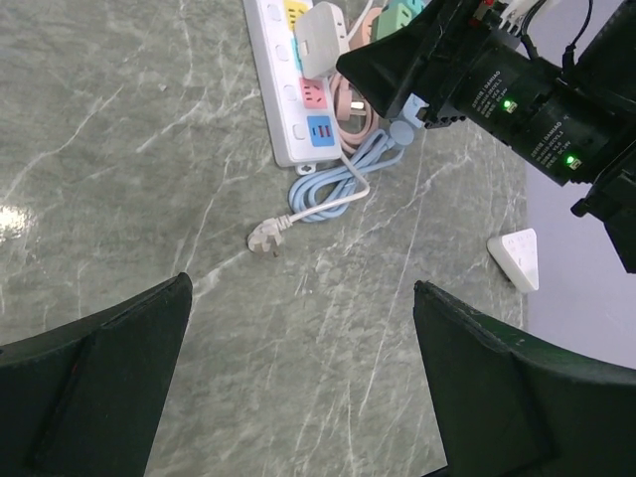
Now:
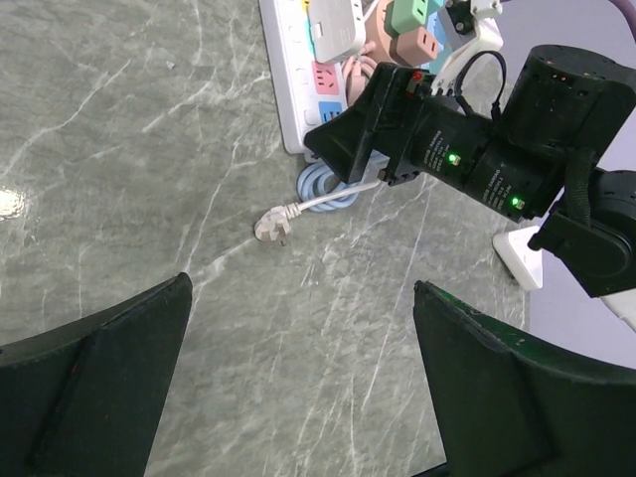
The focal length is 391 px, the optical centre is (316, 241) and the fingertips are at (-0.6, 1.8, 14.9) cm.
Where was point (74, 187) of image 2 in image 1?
[72, 207]
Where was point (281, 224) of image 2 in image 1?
[273, 235]
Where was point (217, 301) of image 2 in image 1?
[212, 312]
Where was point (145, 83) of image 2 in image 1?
[138, 106]
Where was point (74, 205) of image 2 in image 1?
[72, 224]
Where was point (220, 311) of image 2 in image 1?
[216, 321]
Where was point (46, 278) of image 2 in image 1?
[47, 295]
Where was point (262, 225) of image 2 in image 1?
[255, 237]
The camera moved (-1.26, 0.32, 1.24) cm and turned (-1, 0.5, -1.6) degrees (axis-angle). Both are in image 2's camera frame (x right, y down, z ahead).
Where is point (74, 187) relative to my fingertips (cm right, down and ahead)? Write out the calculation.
In image 1: (72, 207)
Lens distortion: small
With the camera's turn undone = (72, 207) rotated by (1, -0.5, 1.6) degrees = (68, 193)
Disparity in x = 68 − 74 = -6 px, too small to triangulate
Estimated depth ≈ 28.6 cm
Right of the camera ≈ -18.0 cm
Down from the camera ≈ -4.0 cm
From the fingertips = (right, down, depth) − fingertips = (-18.0, -4.0, 28.6) − (-0.6, 1.8, 14.9) = (-17.4, -5.8, 13.7) cm
Is that point where the fingertips would close? no
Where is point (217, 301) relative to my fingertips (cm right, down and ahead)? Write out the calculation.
In image 1: (212, 312)
Lens distortion: small
With the camera's turn undone = (212, 312) rotated by (1, -0.5, 1.6) degrees = (207, 302)
Disparity in x = 207 − 217 = -10 px
Pixels from centre = 207 − 316 = -109 px
Depth = (focal length × move right − pixels from centre × move ahead) ÷ disparity = (391 × (-1.26) − (-109) × 1.24) ÷ (-10) = (-492.66 − (-135.16)) ÷ (-10) = -357.5 ÷ (-10) = 35.8 cm
Right of the camera ≈ -9.2 cm
Down from the camera ≈ 5.6 cm
From the fingertips = (right, down, depth) − fingertips = (-9.2, 5.6, 35.8) − (-0.6, 1.8, 14.9) = (-8.6, 3.8, 20.9) cm
Is that point where the fingertips would close? no
